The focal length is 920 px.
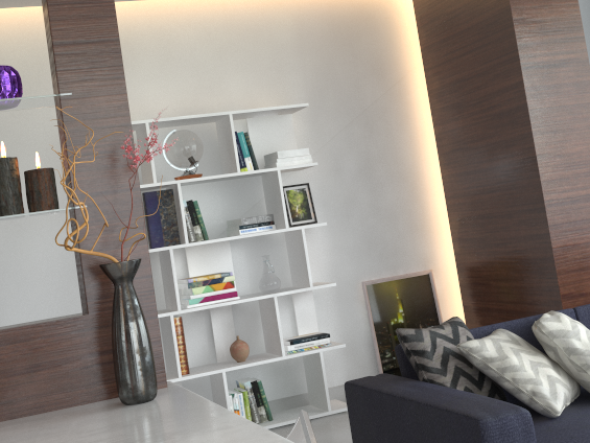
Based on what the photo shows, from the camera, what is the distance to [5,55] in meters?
5.18

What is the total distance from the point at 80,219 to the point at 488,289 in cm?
373

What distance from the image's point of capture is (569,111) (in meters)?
5.08

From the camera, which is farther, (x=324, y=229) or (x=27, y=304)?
(x=324, y=229)

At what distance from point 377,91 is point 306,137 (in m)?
0.60

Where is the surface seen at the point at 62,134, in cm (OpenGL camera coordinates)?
(-61, 23, -240)

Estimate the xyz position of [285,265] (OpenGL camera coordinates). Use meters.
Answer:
(-0.06, -0.27, -5.69)

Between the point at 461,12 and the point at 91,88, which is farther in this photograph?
the point at 461,12

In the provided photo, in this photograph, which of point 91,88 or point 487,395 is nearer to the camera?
point 91,88

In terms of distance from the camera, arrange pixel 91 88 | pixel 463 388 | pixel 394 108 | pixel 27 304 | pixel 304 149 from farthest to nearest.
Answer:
pixel 394 108 → pixel 304 149 → pixel 27 304 → pixel 463 388 → pixel 91 88

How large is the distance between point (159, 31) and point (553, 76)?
2.32m

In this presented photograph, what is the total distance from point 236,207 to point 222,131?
48 centimetres

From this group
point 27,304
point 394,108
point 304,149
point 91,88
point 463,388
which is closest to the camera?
point 91,88

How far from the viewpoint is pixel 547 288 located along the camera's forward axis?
5082 mm

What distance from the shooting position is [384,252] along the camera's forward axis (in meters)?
5.93

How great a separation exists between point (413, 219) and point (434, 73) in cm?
95

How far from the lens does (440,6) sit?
5.66 metres

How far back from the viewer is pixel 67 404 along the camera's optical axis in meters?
2.33

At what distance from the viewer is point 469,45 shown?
542 centimetres

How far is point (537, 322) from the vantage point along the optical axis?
3.49 meters

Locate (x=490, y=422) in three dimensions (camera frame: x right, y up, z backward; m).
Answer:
(0.56, -0.57, -2.70)

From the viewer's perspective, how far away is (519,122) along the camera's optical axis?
16.7 ft

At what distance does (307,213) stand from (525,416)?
10.2 ft
